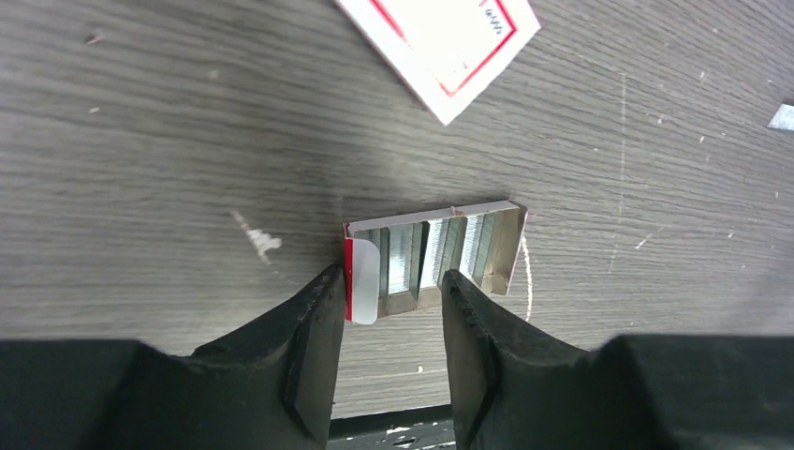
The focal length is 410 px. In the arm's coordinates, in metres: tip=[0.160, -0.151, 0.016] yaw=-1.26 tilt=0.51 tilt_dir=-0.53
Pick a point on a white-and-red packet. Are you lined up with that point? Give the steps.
White-and-red packet: at (448, 41)
Spot straight below the gripper: (385, 269)
Gap right in the picture: about 0.014 m
Gap up in the picture: about 0.080 m
Picture right, in the arm's axes = (cos(yaw), sin(yaw)) = (cos(-1.26), sin(-1.26)) = (0.306, -0.952)
Picture up, in the arm's axes = (-sin(yaw), cos(yaw)) = (0.952, 0.306)
Move = gap right * picture right + gap up * picture up = 0.014 * (0.306, -0.952) + 0.080 * (0.952, 0.306) = (0.080, 0.011) m
Target = tip + move = (0.160, -0.151) + (0.080, 0.011) = (0.240, -0.140) m
Distance to move = sqrt(0.080^2 + 0.011^2) = 0.081 m
Lined up (within 0.02 m)? 0.081 >= 0.02, so no
